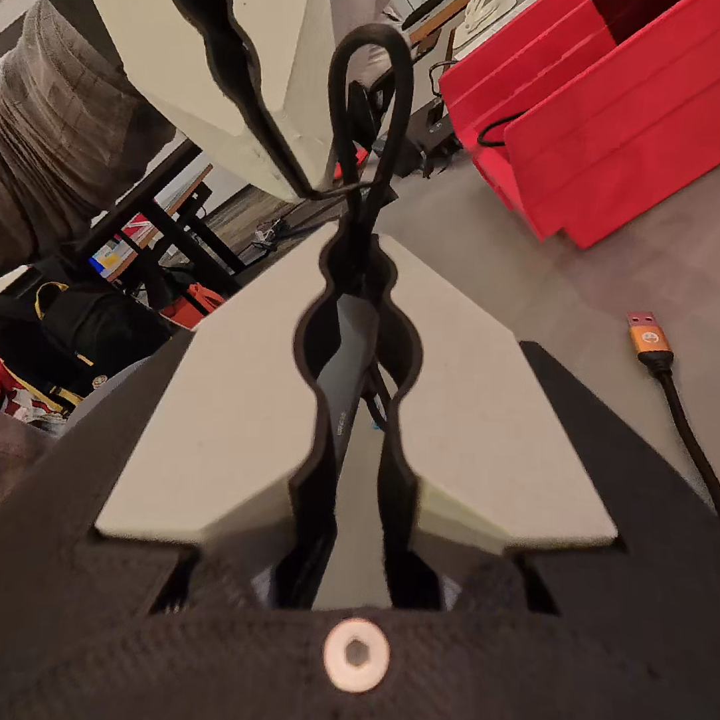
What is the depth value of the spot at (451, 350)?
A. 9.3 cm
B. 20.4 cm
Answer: A
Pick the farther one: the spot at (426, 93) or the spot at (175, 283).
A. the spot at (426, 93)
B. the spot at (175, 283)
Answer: B
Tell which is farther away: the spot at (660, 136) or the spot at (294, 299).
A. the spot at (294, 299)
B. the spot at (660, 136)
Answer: B
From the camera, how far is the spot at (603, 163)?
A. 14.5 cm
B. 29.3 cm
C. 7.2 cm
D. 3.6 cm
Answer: B
